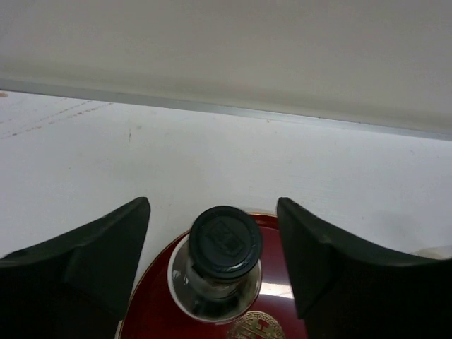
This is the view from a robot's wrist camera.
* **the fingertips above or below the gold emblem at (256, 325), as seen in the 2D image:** Above
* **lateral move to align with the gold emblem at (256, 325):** Right 4.7 cm
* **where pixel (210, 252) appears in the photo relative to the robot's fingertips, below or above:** Below
